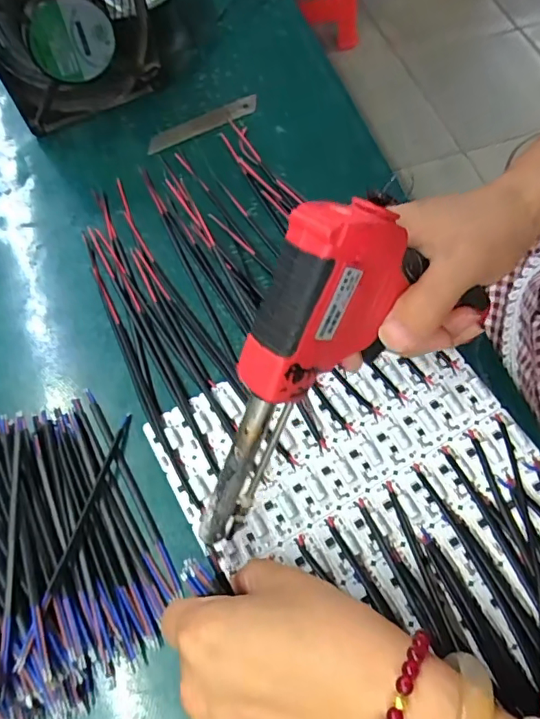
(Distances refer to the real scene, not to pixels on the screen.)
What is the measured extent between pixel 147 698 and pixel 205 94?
1.429 feet

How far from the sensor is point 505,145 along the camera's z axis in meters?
1.44

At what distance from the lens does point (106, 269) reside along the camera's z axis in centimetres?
36.9

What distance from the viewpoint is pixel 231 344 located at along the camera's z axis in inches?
13.61

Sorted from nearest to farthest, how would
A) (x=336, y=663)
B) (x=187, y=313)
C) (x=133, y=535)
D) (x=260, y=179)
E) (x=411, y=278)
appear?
(x=336, y=663), (x=411, y=278), (x=133, y=535), (x=187, y=313), (x=260, y=179)

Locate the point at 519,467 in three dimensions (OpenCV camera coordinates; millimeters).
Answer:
(146, 63, 300)

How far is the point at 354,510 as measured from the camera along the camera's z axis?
297 millimetres

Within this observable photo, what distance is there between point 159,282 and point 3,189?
15.8cm

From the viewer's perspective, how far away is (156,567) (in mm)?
291

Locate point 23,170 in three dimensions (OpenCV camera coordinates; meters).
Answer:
(-0.196, -0.151, 0.417)

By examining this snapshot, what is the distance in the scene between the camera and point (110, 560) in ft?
0.95

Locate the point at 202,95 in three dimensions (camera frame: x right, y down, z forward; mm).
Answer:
(-57, -222, 439)

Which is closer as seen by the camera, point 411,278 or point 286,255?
point 286,255

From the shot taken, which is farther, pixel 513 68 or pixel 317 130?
pixel 513 68

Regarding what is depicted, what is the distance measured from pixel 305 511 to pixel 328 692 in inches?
4.66

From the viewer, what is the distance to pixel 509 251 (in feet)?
0.79

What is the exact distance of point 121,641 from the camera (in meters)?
0.27

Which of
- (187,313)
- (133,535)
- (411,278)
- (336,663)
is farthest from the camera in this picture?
(187,313)

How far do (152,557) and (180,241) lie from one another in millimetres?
219

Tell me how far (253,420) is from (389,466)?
0.11 meters

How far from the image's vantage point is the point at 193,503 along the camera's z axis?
0.30 m

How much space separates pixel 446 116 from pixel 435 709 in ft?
4.71
